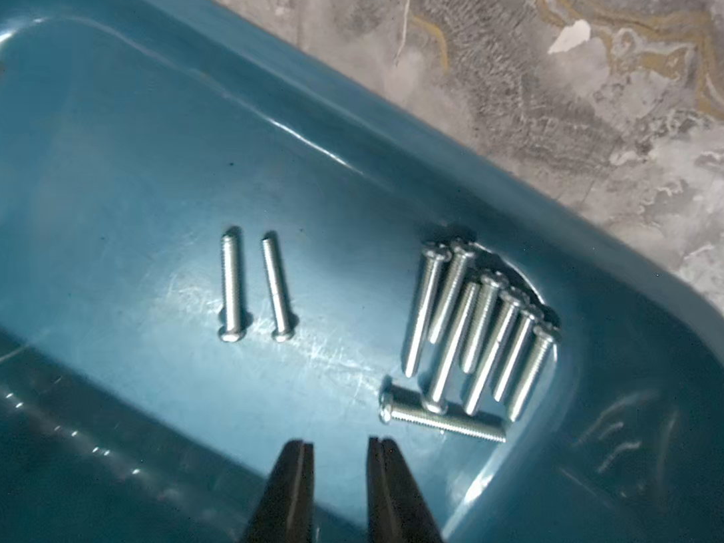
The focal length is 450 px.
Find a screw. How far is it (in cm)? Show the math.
Location: (398, 411)
Edge pixels: (380, 403), (491, 441)
Apparent span = √((491 − 380)² + (441 − 403)²) = 117 px
True span ≈ 4.1 cm
Depth = focal length × true span / apparent span = 450 × 4.1 / 117 = 15.8 cm
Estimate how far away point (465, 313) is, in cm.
14.9
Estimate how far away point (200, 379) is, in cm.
16.2
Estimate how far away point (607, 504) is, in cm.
12.2
